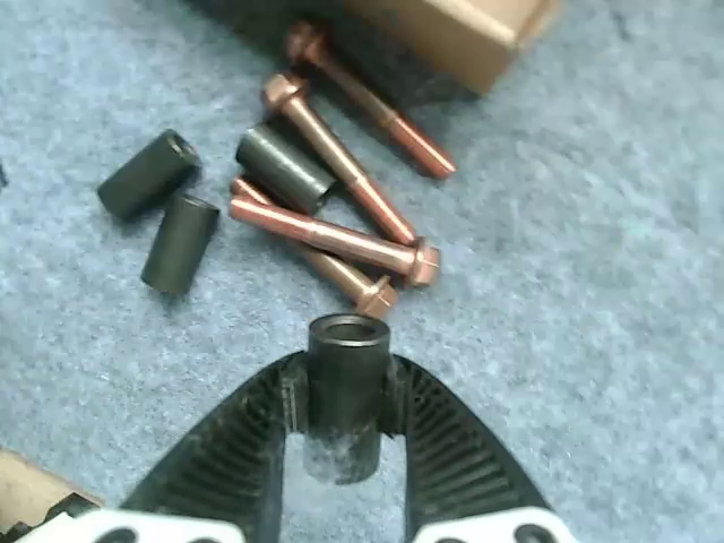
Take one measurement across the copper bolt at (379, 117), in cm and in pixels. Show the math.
Actual span ≈ 7.2 cm
Opposite edges: (290, 28), (441, 179)
Span in the image = √((441 - 290)² + (179 - 28)²) = 214 px
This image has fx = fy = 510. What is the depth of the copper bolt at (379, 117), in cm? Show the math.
Distance = focal length × actual span / span in the image = 510 × 7.2 / 214 = 17.2 cm
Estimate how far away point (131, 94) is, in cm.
19.0
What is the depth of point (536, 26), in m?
0.132
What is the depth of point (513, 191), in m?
0.183
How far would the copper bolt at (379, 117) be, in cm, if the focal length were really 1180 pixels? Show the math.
Distance = focal length × actual span / span in the image = 1180 × 7.2 / 214 = 39.7 cm
